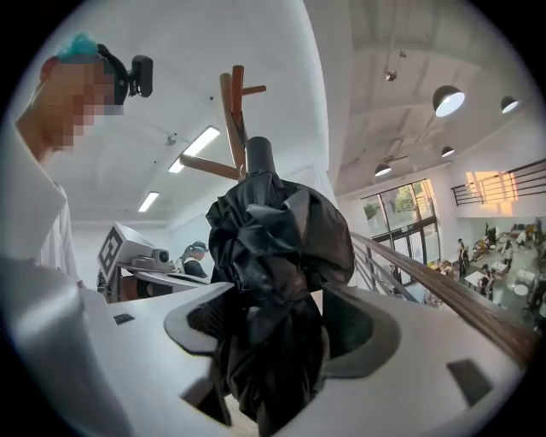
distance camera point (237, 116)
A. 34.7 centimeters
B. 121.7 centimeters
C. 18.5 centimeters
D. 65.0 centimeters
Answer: C
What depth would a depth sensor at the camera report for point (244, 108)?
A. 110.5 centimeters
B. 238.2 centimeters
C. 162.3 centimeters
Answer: C
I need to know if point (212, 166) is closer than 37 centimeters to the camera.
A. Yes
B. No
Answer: A
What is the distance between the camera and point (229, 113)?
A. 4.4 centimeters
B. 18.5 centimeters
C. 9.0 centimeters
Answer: B
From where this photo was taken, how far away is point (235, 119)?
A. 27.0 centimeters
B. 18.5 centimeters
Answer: B
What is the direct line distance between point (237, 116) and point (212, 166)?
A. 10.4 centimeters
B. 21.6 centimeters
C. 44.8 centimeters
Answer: A
